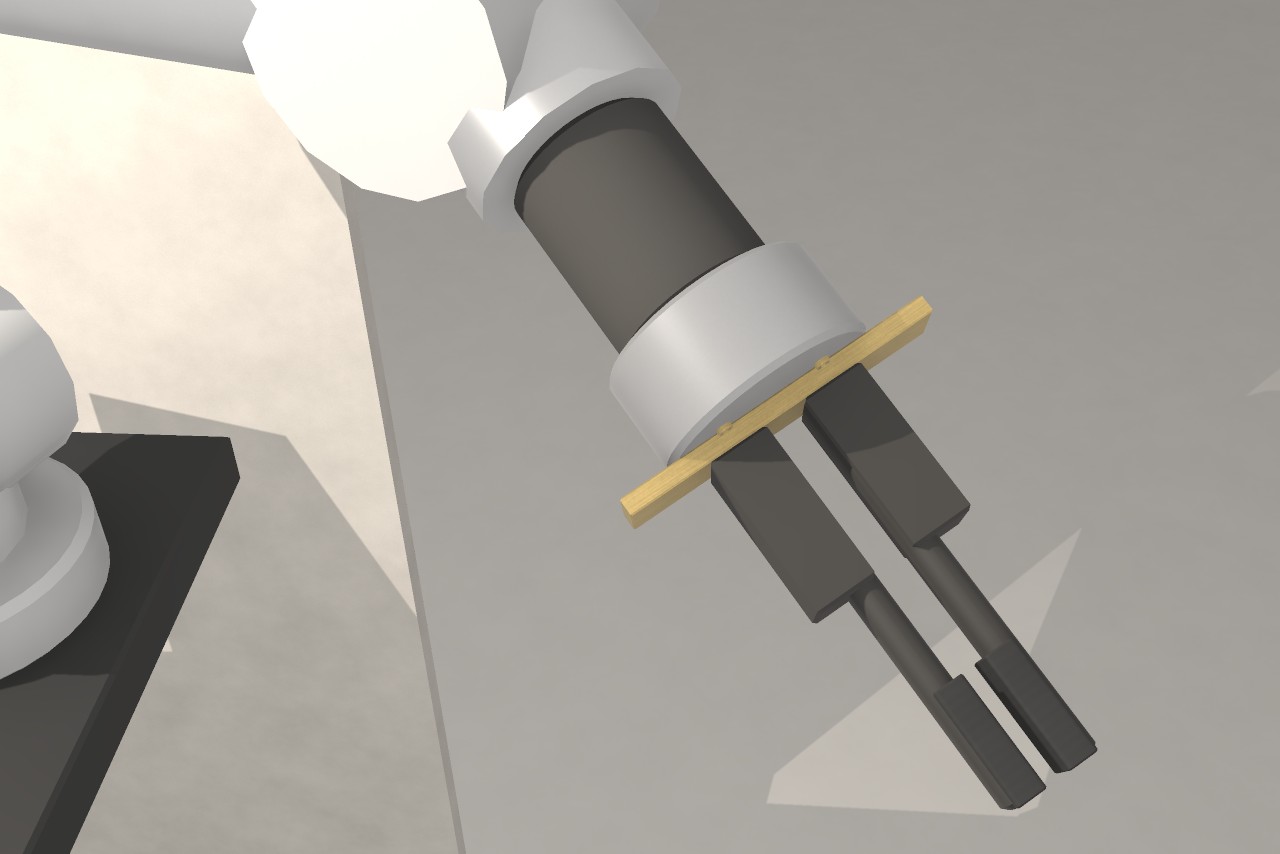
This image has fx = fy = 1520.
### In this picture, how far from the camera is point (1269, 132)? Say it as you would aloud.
two hundred seventy centimetres

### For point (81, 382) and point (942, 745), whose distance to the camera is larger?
point (942, 745)

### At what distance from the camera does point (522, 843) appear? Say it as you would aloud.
one hundred fifty-six centimetres

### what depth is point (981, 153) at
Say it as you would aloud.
two hundred sixty-seven centimetres

